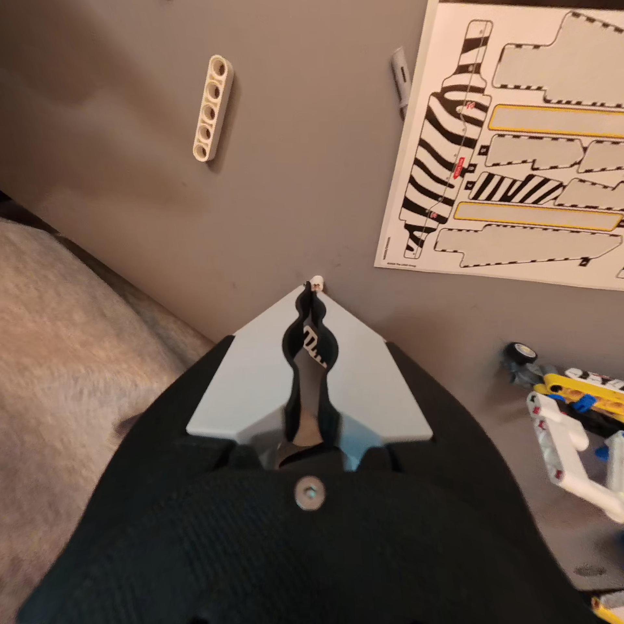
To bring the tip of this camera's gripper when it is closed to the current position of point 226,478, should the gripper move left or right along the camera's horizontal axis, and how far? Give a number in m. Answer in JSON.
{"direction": "left", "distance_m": 0.017}

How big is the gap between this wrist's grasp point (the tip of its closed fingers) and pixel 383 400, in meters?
0.091

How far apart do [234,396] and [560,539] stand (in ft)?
1.494

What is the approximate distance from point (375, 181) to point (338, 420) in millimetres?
110

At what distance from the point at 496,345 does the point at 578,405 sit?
0.052 m

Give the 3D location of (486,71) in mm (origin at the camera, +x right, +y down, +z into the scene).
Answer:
(66, -90, 98)

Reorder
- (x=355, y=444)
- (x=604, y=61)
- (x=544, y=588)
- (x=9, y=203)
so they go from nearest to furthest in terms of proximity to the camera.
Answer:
(x=544, y=588)
(x=355, y=444)
(x=604, y=61)
(x=9, y=203)

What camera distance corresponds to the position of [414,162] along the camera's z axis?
116 millimetres

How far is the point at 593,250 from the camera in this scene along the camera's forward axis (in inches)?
5.12

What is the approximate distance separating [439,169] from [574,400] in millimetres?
133

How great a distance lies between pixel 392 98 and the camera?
0.109 metres

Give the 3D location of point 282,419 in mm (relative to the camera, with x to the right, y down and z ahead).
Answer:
(-8, 28, 69)

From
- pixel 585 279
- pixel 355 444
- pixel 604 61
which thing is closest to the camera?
pixel 355 444

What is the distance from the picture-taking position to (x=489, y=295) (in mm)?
152

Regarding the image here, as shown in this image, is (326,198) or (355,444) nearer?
(355,444)

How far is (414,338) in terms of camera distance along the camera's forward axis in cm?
17.5

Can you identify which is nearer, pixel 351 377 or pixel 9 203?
pixel 351 377

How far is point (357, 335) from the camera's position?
0.316ft

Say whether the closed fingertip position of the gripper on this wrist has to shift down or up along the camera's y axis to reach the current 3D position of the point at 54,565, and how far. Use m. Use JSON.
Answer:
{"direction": "down", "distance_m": 0.058}

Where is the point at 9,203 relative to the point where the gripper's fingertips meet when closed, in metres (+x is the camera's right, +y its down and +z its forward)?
(-0.189, -0.054, 0.011)

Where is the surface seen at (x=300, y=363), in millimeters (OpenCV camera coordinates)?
(-9, 39, 200)

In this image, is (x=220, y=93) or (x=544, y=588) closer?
(x=544, y=588)

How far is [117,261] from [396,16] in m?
0.188

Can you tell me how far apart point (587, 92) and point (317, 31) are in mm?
105

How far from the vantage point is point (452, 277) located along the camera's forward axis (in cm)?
14.8

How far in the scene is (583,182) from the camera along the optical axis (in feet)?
0.378

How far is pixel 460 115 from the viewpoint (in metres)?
0.105
